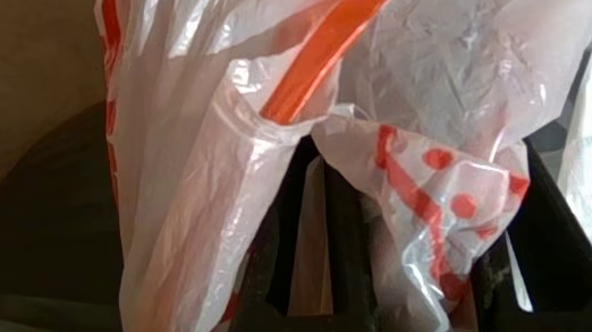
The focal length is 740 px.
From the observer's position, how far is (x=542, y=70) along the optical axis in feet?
0.331

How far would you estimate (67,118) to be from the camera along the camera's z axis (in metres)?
0.355

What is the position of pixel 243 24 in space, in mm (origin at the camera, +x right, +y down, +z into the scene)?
(-7, -20, 104)

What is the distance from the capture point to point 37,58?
350 mm

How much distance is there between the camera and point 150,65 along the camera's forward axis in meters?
0.109

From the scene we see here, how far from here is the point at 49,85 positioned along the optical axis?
35.5cm

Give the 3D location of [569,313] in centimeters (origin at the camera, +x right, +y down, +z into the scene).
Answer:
(3.0, 1.6, 8.1)

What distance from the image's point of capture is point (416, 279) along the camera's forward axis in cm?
9.2

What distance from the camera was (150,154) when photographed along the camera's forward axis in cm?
11.0

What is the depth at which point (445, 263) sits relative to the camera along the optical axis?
0.093 meters

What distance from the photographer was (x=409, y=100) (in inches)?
4.07
